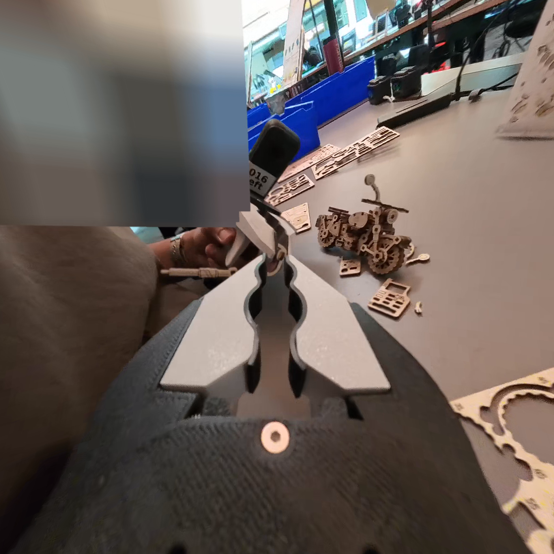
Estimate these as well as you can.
The direct distance between the long wooden shaft at pixel [198, 272] and the part-built wooden motorcycle at pixel [366, 237] works out to 0.20 meters.
Weighing the long wooden shaft at pixel [198, 272] against the part-built wooden motorcycle at pixel [366, 237] for camera distance, the nearer is the part-built wooden motorcycle.
The point at [511, 384] sits 0.13 meters from the camera.
Looking at the point at [502, 457] and the point at [255, 45], the camera sits closer to the point at [502, 457].
From the viewpoint of this photo, the point at [295, 27] is 1.05 meters away.
The z-distance from the camera to the point at [325, 279] is 0.26 meters.
